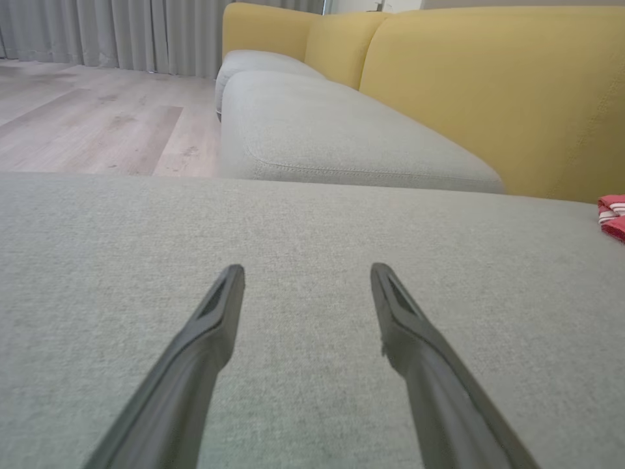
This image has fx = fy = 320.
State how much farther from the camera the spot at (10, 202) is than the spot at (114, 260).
0.05m
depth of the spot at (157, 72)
3.05m
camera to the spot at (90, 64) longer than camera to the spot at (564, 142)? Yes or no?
yes
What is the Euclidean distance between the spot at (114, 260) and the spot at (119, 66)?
3.60m
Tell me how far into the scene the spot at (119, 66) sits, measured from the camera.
2.94m
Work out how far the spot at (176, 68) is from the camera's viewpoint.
3.07m
